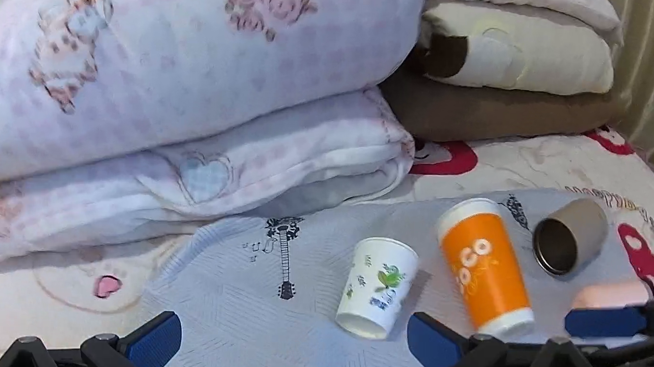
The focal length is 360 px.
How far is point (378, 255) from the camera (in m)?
0.32
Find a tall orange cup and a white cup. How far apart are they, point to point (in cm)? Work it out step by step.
Tall orange cup: pixel (474, 239), depth ≈ 31.2 cm
White cup: pixel (383, 269), depth ≈ 31.0 cm
Gap in the image plane ≈ 9.7 cm
Depth gap = 31.2 - 31.0 = 0.2 cm
Straight-line distance = √(gap in the image plane² + depth gap²) = √(9.7² + 0.2²) = 9.7 cm
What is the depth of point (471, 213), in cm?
32.3
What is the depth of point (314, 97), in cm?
38.4
